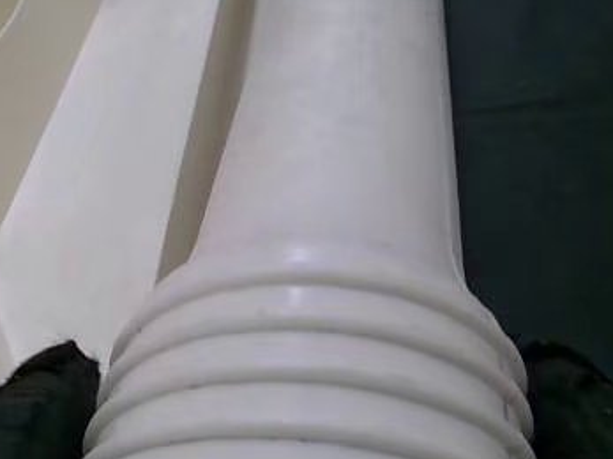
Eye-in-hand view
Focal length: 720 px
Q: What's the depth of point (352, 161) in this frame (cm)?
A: Maybe 10.3 cm.
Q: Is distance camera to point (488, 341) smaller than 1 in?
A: Nope.
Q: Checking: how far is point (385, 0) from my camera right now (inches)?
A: Close to 5.6 in.
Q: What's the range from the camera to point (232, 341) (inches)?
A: The depth is 2.7 in.
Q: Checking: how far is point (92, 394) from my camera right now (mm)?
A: Roughly 87 mm from the viewpoint.
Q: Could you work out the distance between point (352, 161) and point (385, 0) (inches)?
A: 2.1 in or so.
